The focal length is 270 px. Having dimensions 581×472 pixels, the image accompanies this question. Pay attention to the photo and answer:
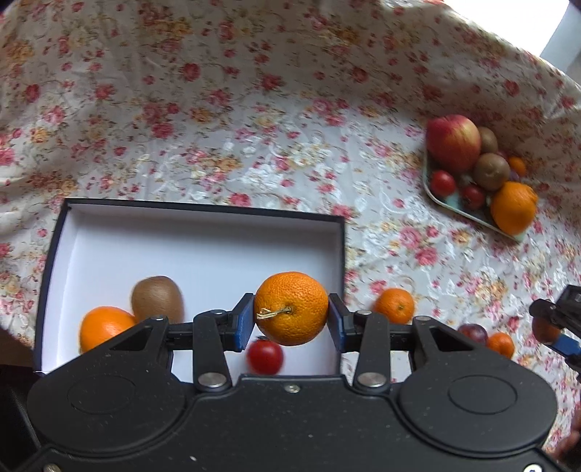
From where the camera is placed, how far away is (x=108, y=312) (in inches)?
7.35

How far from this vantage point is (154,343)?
0.075 m

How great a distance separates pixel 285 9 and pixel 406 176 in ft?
0.849

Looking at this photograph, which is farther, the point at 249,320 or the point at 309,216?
the point at 309,216

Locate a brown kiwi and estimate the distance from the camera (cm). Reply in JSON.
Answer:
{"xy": [156, 298], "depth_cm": 20.0}

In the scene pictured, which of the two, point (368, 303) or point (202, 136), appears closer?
point (368, 303)

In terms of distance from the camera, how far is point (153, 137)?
31.1cm

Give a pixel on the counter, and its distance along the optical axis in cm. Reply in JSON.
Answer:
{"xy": [254, 127], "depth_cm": 32.9}

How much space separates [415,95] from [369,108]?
0.072m

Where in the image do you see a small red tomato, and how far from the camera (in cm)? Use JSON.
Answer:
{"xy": [264, 355], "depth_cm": 20.3}

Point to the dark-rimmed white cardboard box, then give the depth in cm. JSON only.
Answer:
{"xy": [203, 232], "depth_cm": 26.3}

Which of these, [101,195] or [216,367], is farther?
[101,195]

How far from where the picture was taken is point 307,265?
0.256 m

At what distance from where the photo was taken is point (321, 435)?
43 millimetres

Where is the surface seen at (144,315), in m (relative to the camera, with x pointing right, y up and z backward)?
(-0.123, -0.066, -0.194)

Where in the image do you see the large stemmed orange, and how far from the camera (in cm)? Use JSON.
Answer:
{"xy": [291, 308], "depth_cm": 12.5}

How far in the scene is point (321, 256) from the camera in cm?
26.0

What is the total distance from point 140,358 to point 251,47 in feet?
1.138

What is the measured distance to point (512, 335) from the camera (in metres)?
0.232

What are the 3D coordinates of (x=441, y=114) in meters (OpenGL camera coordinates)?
(0.213, 0.175, -0.319)

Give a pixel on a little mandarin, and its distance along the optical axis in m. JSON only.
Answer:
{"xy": [394, 306], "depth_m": 0.220}

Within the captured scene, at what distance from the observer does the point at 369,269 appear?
261 mm

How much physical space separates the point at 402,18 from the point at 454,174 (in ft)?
0.698
